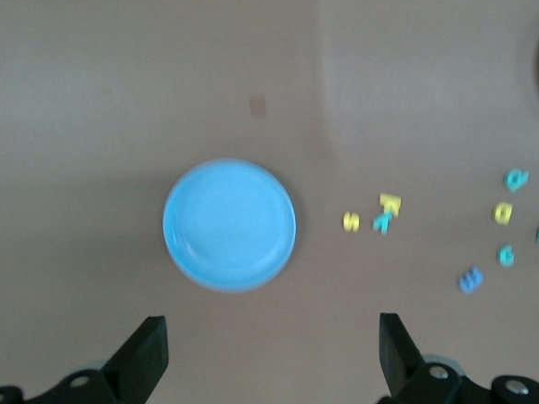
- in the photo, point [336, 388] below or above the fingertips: Below.
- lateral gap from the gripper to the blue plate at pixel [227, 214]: Left 9.9 centimetres.
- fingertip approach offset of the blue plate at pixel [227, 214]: 39.0 centimetres.
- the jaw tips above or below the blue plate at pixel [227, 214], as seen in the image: Below.
